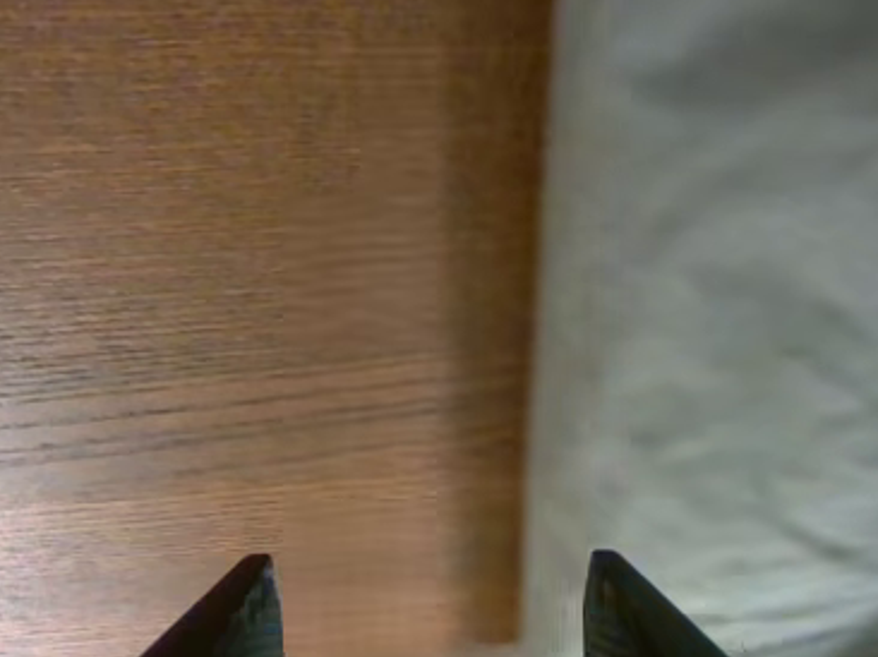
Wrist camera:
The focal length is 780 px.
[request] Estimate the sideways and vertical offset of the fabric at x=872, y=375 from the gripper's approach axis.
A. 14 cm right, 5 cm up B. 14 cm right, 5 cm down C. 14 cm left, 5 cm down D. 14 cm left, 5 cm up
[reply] B
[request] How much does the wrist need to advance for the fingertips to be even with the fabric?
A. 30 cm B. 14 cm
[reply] B
